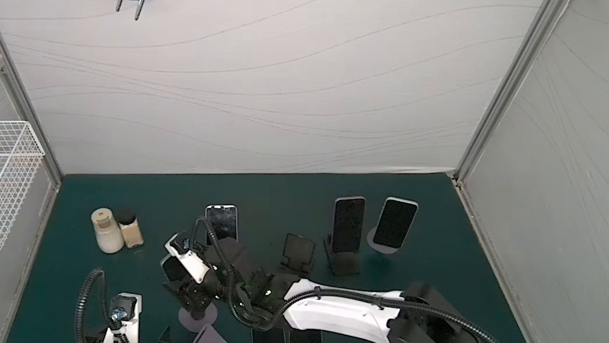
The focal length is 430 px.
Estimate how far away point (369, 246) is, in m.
1.09
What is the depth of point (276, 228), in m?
0.97
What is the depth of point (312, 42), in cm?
94.9
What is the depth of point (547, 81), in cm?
94.4
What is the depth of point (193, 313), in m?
0.97
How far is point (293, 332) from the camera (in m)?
0.64
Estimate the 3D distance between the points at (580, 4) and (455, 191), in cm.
52.0
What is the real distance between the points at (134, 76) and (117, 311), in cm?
65.5
